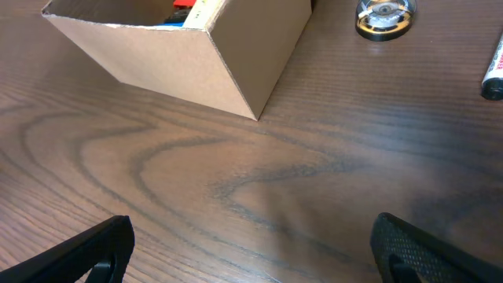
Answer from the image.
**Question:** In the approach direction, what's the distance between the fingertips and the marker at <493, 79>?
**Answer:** 9.6 cm

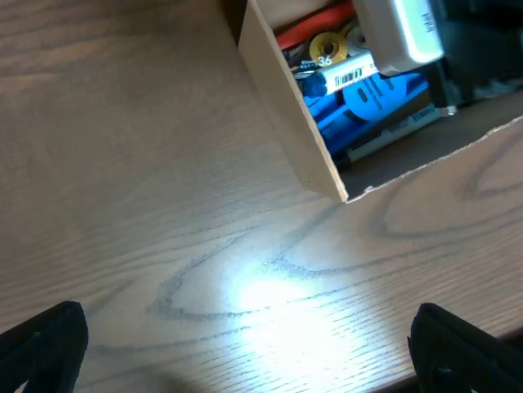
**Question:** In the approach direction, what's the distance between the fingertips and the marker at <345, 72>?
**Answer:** 21.1 cm

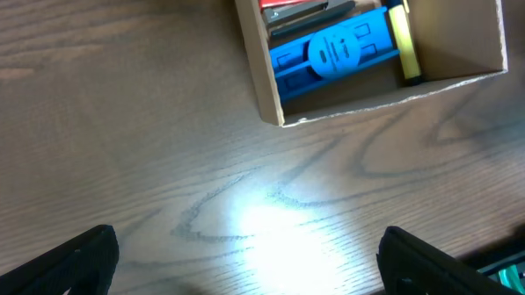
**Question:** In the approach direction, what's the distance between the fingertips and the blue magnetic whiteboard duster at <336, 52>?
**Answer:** 22.1 cm

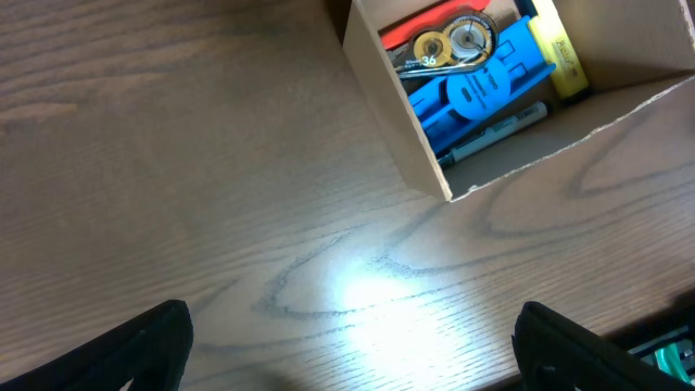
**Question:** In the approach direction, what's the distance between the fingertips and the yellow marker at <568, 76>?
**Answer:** 24.2 cm

